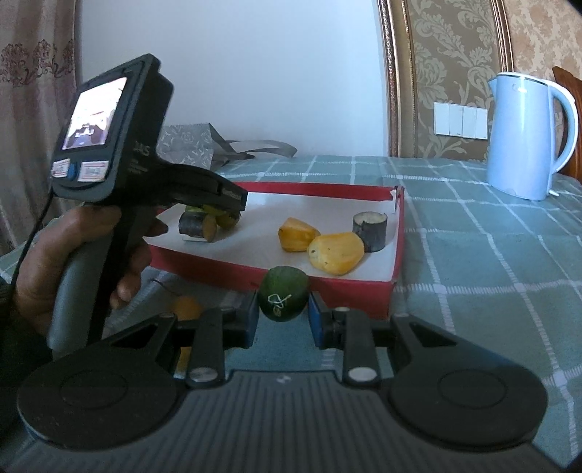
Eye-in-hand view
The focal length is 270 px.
Euclidean distance the dark green fruit @ [284, 295] to the spot at [295, 19] (cm) = 82.6
nearest to cam (the small orange fruit @ [187, 305]|the dark green fruit @ [284, 295]) = dark green fruit
the spot at [352, 92] distance to camera (cm) = 69.7
excess range of the spot at [461, 183] relative to the spot at [84, 150] (cm) = 29.8
